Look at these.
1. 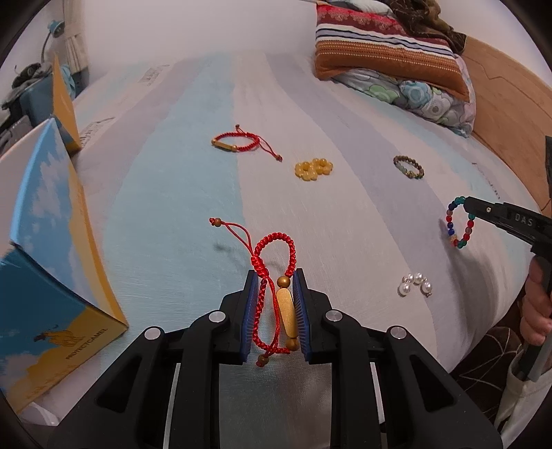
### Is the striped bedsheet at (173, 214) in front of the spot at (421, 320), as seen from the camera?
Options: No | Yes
No

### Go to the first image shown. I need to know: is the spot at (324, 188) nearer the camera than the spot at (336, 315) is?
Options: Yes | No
No

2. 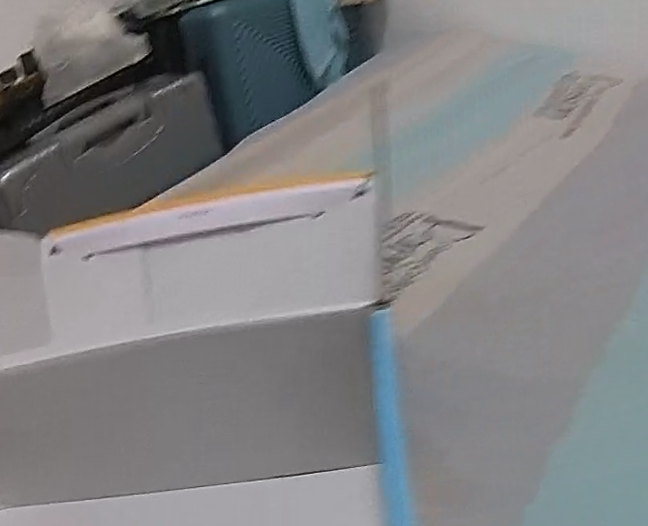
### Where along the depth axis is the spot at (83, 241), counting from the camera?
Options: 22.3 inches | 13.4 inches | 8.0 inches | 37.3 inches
22.3 inches

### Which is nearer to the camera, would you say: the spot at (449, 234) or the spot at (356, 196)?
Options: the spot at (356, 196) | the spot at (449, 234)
the spot at (356, 196)

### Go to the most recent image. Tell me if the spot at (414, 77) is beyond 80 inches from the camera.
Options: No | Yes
No

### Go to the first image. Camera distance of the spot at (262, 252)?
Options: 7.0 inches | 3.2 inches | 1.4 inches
7.0 inches

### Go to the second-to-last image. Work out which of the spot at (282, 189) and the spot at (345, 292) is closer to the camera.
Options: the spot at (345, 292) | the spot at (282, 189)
the spot at (345, 292)

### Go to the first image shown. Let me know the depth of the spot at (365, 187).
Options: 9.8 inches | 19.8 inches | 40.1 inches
9.8 inches

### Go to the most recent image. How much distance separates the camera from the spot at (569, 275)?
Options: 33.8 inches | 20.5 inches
20.5 inches

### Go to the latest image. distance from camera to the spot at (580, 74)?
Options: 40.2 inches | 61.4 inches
40.2 inches

